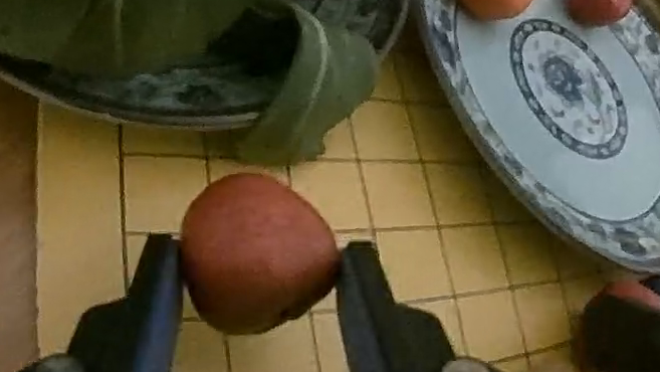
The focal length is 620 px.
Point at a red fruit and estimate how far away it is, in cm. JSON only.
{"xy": [260, 252], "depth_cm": 10.7}
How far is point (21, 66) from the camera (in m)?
0.142
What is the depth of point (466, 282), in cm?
17.3
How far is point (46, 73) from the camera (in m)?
0.146
